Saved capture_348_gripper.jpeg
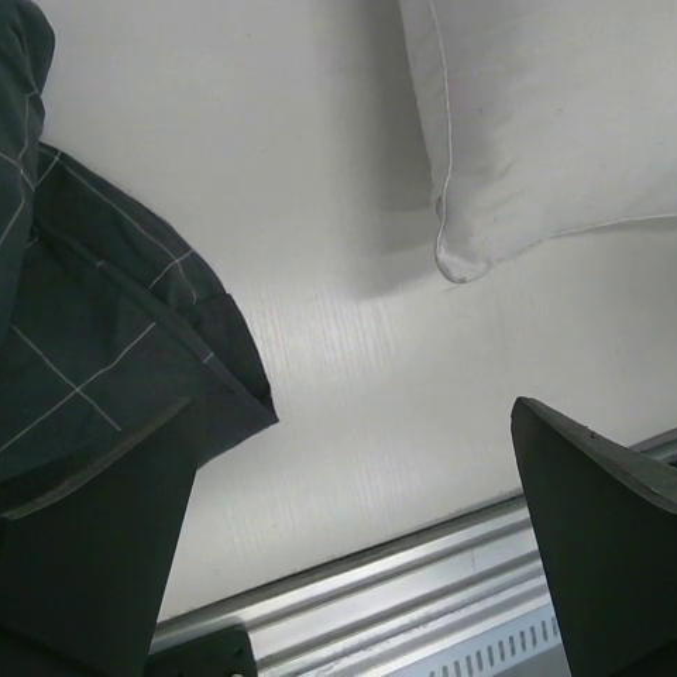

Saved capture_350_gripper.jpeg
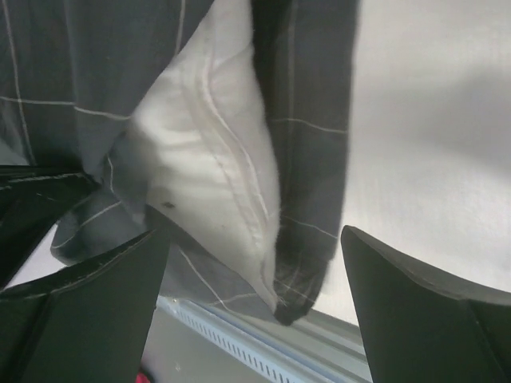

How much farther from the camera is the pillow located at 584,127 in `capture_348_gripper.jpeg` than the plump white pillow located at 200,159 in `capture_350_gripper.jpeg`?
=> 15.1 cm
